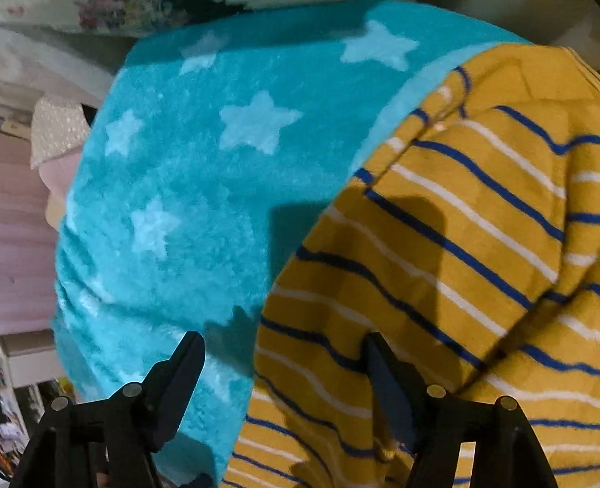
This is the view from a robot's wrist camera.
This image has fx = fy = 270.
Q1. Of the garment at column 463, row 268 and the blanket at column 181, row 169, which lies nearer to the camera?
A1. That's the garment.

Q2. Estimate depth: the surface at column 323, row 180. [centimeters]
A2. I'd say 16.1 cm.

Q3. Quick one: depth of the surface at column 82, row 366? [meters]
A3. Roughly 0.220 m from the viewpoint.

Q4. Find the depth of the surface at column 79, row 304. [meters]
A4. Close to 0.225 m.

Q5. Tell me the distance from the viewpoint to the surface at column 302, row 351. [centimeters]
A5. I'd say 13.4 cm.

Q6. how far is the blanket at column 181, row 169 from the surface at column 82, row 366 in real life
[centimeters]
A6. roughly 26.1 cm

